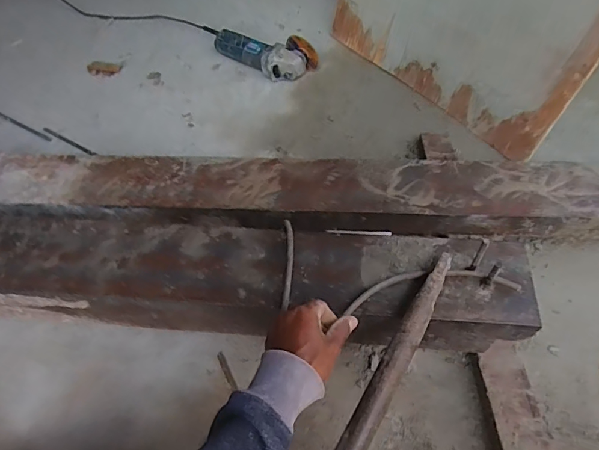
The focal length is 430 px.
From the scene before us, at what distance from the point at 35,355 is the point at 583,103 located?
3.717 ft

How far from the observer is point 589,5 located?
667 mm

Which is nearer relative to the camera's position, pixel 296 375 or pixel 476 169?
pixel 296 375

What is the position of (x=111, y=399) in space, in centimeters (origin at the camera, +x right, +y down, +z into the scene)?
(-27.1, 25.2, 61.4)

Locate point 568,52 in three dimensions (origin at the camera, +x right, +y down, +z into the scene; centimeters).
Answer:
(44.8, -28.8, 70.9)

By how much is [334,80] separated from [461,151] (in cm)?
34.8

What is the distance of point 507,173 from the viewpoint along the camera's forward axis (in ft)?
2.31

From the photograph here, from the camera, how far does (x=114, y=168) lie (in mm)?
757

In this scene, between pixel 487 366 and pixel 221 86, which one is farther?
pixel 221 86

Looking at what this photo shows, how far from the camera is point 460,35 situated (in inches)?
33.41

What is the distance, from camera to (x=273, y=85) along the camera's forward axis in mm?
999

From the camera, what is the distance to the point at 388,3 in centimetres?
94.3

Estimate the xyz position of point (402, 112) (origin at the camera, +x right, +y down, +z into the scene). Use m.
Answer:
(0.227, -0.248, 0.937)

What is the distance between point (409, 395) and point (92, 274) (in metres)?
0.47

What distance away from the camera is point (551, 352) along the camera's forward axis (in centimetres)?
62.4

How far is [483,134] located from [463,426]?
55.8cm

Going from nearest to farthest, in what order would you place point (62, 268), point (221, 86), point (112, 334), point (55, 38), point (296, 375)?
point (296, 375), point (62, 268), point (112, 334), point (221, 86), point (55, 38)

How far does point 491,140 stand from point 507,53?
0.16m

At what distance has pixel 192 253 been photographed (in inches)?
23.26

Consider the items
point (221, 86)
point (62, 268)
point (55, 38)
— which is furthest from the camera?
point (55, 38)

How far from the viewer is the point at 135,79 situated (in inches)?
41.17

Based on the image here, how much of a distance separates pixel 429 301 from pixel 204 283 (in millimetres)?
287
